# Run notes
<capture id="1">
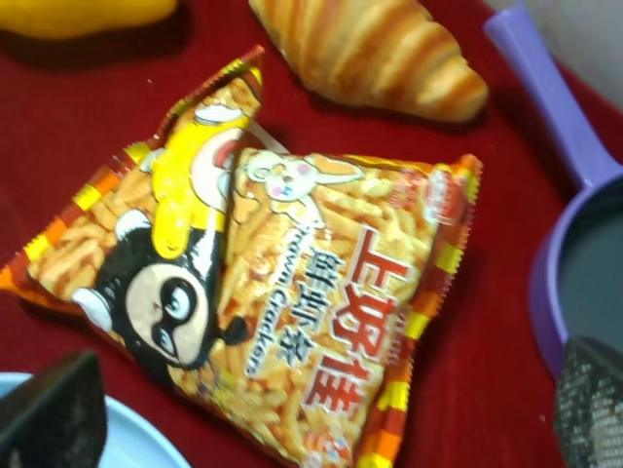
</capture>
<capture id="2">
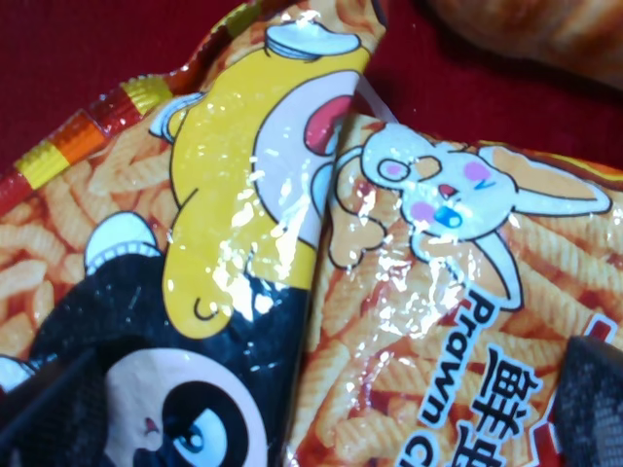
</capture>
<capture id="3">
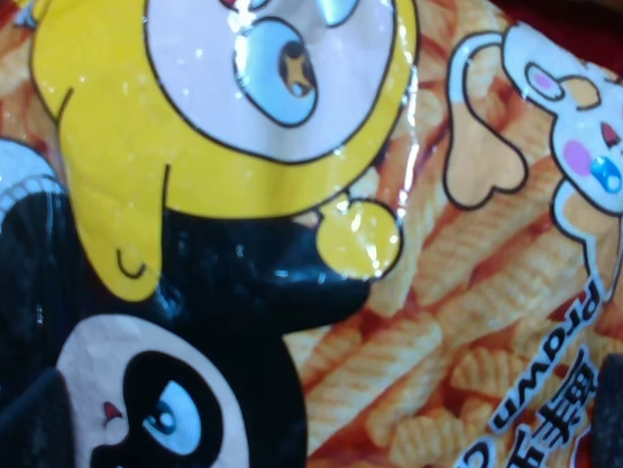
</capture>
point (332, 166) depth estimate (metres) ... 0.10
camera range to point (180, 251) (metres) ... 0.10
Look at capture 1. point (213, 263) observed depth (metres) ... 0.24
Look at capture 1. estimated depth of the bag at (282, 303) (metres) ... 0.24
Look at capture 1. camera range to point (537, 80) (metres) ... 0.30
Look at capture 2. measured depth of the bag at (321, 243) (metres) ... 0.13
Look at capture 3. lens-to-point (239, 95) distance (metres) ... 0.10
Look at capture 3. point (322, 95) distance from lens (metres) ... 0.10
